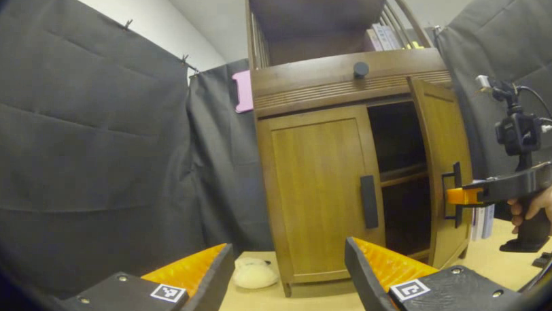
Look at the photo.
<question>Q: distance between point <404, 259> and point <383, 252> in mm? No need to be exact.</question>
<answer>16 mm</answer>
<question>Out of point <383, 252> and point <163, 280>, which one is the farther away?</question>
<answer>Point <383, 252></answer>
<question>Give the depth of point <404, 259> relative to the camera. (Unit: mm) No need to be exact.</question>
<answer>95 mm</answer>
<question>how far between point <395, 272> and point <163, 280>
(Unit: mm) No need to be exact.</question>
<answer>118 mm</answer>
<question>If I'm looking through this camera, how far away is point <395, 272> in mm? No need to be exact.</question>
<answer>87 mm</answer>
